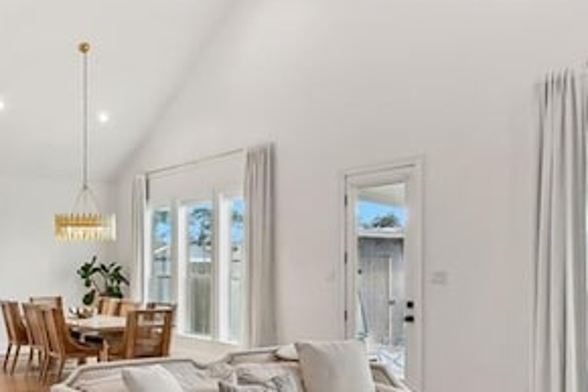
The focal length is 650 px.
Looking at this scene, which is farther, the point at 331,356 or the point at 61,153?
the point at 61,153

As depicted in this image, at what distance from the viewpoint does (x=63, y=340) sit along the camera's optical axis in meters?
6.51

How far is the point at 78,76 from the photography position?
7.82m

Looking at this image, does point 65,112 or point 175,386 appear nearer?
point 175,386

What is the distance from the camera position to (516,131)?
5565 millimetres

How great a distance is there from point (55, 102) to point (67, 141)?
899mm

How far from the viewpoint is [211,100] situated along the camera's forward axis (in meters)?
8.35

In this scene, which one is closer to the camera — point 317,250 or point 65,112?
point 317,250

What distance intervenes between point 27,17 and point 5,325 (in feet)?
13.1

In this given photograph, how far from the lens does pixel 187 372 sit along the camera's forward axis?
3419 mm

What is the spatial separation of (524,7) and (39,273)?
7133mm

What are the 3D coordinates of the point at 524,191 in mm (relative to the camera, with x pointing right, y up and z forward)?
(1698, 6, 5453)

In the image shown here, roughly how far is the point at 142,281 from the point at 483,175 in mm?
5421

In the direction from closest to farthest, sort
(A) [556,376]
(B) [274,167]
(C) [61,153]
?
(A) [556,376]
(B) [274,167]
(C) [61,153]

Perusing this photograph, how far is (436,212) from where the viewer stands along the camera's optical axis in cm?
597

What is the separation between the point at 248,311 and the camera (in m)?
7.51

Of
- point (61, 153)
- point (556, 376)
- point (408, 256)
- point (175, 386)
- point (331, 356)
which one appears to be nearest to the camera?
point (175, 386)

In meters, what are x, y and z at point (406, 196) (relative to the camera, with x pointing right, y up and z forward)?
(0.97, -0.02, 6.24)

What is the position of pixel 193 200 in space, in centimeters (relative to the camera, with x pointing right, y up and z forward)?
(-138, -6, 882)

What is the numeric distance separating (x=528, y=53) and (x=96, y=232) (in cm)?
467

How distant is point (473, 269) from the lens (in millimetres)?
5695

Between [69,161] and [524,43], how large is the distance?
248 inches

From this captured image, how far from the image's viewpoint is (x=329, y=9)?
272 inches
